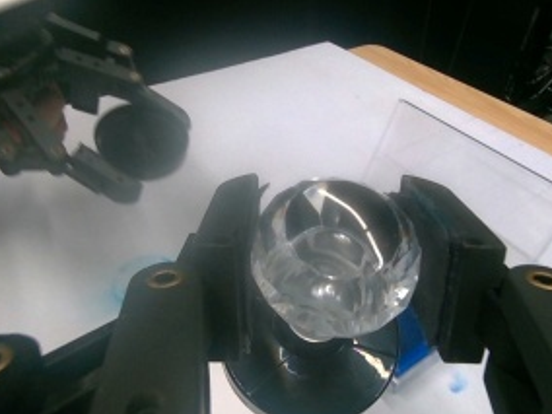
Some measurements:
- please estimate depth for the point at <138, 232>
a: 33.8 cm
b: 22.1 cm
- a
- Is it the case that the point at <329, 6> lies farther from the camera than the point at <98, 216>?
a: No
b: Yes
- b
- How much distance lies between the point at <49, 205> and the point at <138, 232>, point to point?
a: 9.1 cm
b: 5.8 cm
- a
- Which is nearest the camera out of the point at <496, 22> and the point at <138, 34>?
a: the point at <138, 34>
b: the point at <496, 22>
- a
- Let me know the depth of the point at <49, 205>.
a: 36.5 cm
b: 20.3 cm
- a
